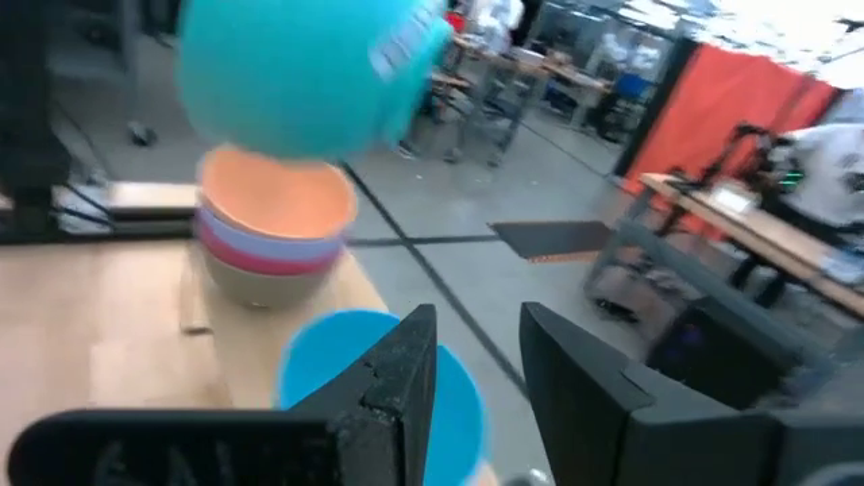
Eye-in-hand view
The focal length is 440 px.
Relative to the jaws, the side-to-side position of the blue bowl seen at 340,336 is 3.2 in to the left.
In the pointing direction, the distance still to close between the jaws and the blue bowl seen at 340,336 is 7.5 in.
